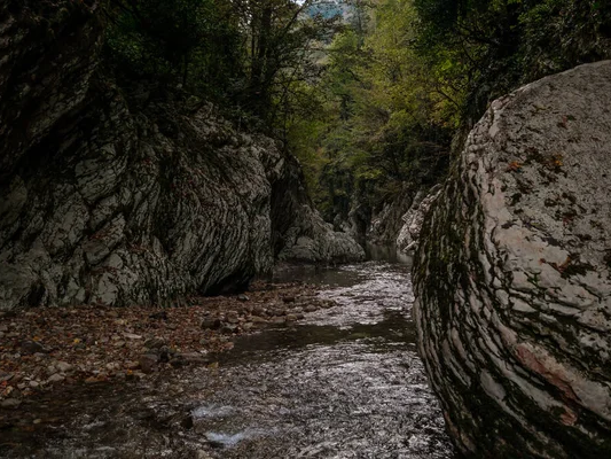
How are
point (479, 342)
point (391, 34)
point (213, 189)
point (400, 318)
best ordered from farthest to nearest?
point (391, 34), point (213, 189), point (400, 318), point (479, 342)

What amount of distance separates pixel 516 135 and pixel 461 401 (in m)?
2.17

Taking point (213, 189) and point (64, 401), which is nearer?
point (64, 401)

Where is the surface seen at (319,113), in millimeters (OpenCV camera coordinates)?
(672, -5632, 21537)

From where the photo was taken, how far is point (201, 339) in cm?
705

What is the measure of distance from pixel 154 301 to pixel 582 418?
7940mm

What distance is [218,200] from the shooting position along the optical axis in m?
11.8

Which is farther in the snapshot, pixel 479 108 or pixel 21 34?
pixel 479 108

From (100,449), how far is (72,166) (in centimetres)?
645

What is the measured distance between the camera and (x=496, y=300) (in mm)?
2927

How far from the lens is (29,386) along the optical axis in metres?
4.75

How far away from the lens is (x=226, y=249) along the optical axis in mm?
11800

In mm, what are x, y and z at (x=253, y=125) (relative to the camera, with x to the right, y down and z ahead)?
(-2094, -4224, 18203)

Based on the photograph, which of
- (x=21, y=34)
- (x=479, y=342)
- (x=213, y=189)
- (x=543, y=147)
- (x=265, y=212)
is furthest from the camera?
(x=265, y=212)

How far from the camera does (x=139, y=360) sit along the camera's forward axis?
18.6ft

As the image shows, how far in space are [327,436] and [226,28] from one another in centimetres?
1604

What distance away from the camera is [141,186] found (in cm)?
975

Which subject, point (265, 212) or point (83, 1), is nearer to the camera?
point (83, 1)

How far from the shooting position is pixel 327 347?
680 centimetres

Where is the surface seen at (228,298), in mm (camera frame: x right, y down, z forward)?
(-1952, 1767, 11405)

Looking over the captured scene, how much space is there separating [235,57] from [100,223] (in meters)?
12.0

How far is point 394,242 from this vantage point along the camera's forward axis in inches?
1487

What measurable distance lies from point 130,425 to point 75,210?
5505mm
